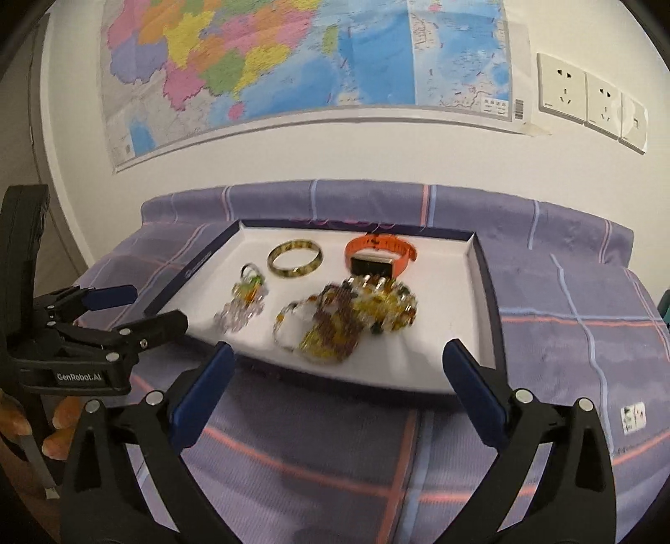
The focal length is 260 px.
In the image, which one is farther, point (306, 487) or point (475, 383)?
point (306, 487)

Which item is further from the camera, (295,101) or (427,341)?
(295,101)

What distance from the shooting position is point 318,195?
0.374m

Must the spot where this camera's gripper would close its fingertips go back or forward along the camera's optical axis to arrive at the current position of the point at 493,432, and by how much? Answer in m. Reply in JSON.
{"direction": "back", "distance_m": 0.072}

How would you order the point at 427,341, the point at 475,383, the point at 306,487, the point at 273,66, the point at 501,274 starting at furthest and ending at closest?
the point at 273,66, the point at 501,274, the point at 427,341, the point at 306,487, the point at 475,383

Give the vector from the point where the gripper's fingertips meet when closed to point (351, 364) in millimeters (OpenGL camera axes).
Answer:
(9, -32, -49)

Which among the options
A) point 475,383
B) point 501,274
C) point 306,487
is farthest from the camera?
point 501,274

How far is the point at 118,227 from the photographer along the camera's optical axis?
0.663m

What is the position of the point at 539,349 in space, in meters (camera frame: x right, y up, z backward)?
(0.168, -0.066, -0.156)

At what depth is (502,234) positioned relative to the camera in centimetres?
31.3

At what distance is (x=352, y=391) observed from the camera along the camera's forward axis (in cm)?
14.3

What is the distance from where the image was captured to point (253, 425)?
0.144 m

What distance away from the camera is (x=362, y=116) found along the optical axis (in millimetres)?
305

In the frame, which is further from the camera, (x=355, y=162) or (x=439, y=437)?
(x=355, y=162)

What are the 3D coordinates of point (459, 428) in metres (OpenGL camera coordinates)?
(0.078, -0.101, -0.127)

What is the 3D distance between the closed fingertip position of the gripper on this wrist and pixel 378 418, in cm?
6.5

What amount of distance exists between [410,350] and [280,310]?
12.0 centimetres

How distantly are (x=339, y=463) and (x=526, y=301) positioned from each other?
0.215 meters

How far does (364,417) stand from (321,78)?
387 mm

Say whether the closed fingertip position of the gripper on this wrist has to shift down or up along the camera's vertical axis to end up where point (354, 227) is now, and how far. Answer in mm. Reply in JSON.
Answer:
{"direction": "up", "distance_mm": 85}

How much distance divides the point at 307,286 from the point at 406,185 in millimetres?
203

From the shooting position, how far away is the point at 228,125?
0.360 meters

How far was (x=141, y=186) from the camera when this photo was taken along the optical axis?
508 millimetres

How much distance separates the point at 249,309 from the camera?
0.742 ft

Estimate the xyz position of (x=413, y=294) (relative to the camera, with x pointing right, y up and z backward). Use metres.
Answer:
(0.070, -0.023, -0.227)

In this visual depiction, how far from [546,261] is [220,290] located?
0.381 meters

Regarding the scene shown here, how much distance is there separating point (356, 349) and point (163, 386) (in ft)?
0.553
